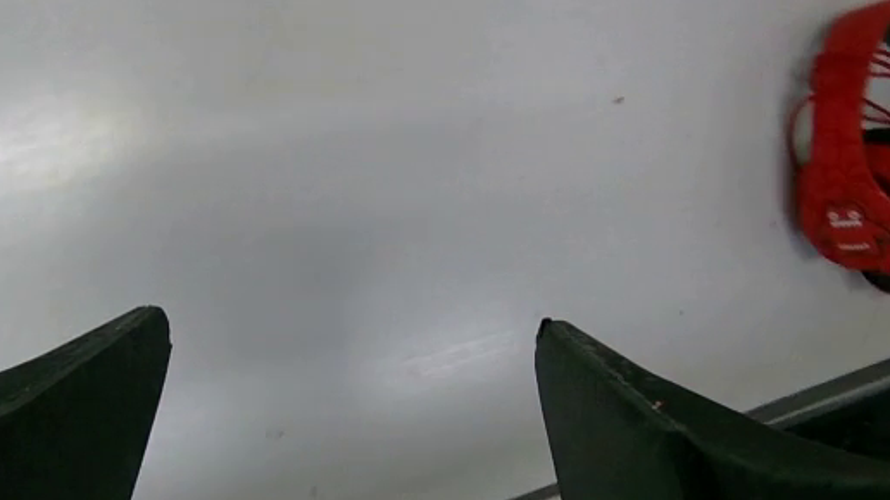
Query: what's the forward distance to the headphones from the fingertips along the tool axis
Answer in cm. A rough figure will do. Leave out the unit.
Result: 20
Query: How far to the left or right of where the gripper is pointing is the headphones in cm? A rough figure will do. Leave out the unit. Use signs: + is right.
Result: 29
